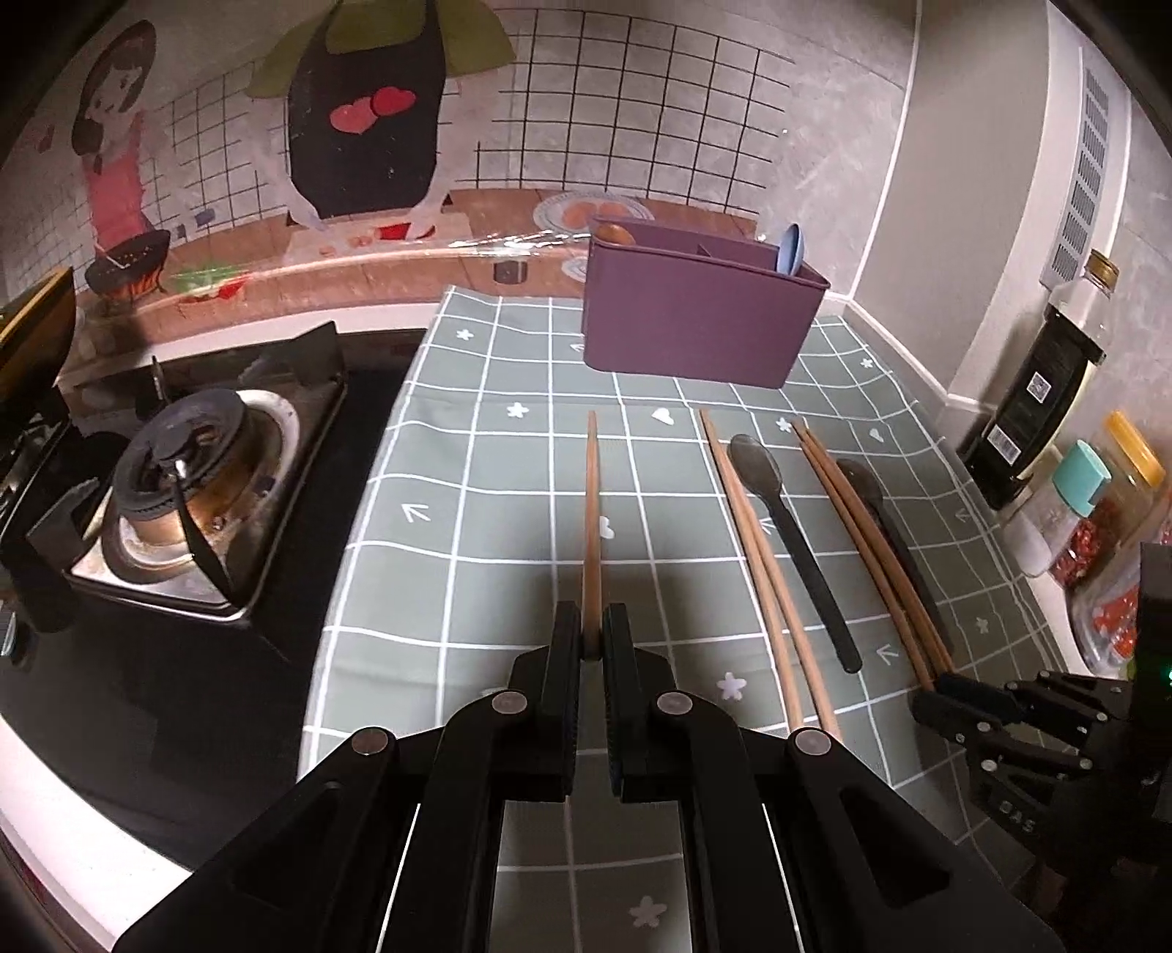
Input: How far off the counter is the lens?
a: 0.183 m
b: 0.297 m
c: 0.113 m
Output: a: 0.183 m
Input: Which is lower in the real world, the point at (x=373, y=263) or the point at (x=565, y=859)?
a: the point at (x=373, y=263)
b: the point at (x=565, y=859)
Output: b: the point at (x=565, y=859)
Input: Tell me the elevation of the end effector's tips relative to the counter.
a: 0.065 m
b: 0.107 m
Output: a: 0.065 m
